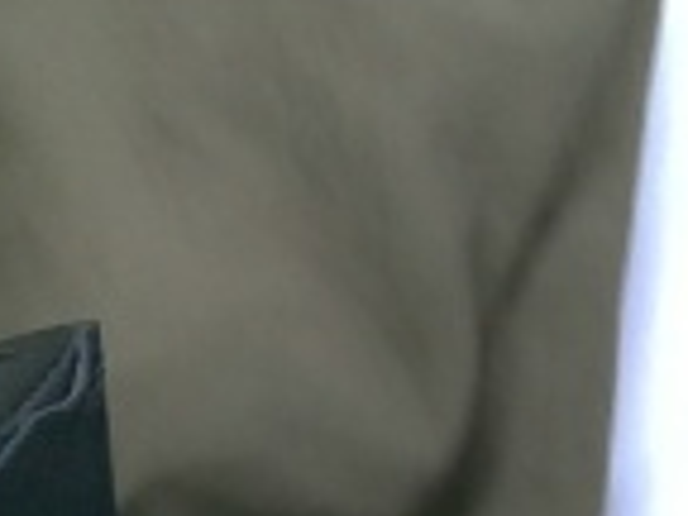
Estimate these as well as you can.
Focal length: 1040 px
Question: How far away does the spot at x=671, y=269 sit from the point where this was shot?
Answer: Depth: 0.173 m.

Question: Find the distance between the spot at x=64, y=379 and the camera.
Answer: Close to 0.092 m.

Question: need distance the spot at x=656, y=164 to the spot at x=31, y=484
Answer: My estimate is 0.137 m.

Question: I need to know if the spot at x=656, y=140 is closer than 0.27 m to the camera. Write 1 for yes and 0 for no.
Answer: 1

